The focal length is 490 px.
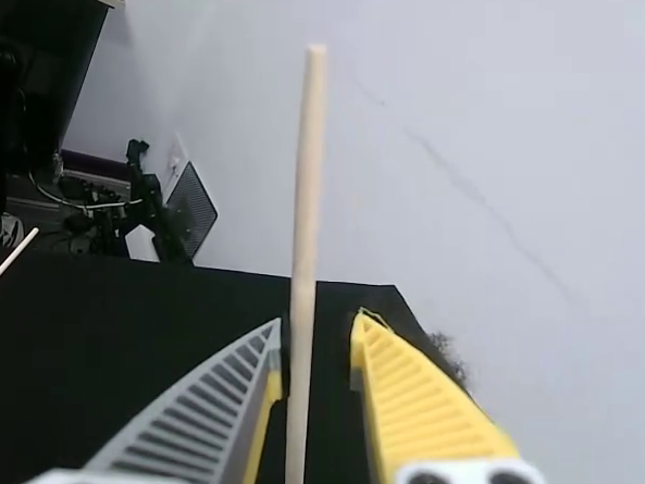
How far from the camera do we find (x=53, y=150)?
6.109 feet

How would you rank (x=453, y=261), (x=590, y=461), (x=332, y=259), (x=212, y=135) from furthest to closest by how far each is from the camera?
(x=212, y=135) → (x=332, y=259) → (x=453, y=261) → (x=590, y=461)

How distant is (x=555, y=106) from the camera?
74.8 centimetres

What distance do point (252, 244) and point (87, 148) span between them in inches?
37.93

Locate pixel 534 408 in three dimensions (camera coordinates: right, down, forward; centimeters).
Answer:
(31.2, 24.5, 73.4)

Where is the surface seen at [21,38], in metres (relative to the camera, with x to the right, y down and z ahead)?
(-0.936, -0.632, 1.523)

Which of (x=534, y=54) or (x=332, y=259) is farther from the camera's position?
(x=332, y=259)

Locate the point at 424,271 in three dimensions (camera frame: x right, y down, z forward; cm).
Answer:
(18.6, 5.3, 90.1)

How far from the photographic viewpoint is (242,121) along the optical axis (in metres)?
1.37

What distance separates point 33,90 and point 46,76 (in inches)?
2.84

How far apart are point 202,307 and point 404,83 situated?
1.993 ft

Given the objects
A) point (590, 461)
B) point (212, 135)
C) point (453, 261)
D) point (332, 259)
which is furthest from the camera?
point (212, 135)

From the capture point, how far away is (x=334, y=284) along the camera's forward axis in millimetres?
825

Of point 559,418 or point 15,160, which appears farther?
point 15,160

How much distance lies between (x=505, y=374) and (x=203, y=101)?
1192 mm

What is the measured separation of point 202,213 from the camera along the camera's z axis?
58.96 inches

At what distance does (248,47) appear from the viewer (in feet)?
4.49

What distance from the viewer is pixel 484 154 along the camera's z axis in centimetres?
83.0

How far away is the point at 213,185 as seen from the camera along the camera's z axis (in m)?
1.46

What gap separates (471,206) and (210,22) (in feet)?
3.64

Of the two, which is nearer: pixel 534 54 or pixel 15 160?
pixel 534 54

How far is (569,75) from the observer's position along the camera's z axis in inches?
28.94

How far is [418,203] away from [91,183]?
1.41m
